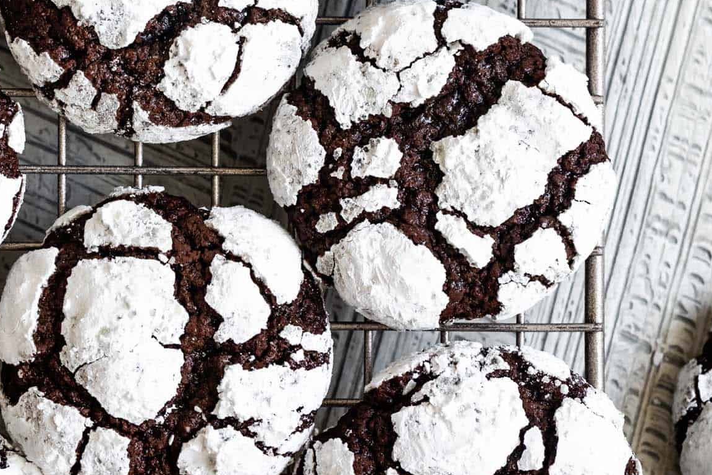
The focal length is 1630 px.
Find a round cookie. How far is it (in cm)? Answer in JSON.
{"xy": [440, 166], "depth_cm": 27.0}
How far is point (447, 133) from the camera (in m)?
0.271
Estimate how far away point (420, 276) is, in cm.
27.0
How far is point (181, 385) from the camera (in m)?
0.268
